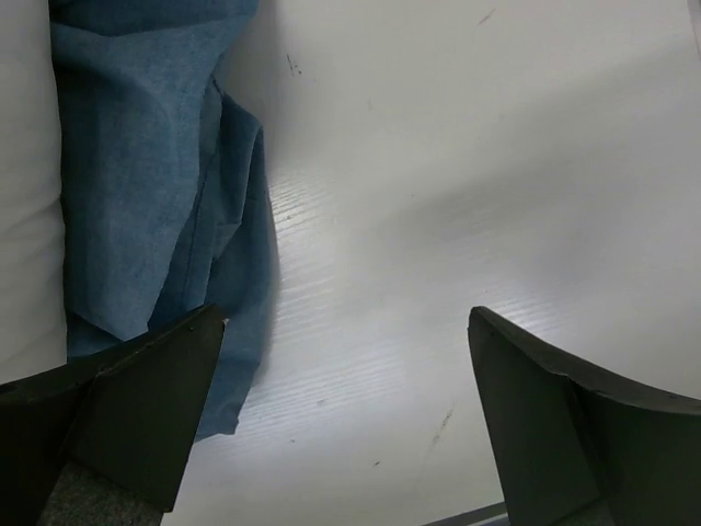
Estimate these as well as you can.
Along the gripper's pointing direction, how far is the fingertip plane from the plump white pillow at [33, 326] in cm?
1.6 cm

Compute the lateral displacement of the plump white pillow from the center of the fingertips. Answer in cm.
left: 13.8 cm

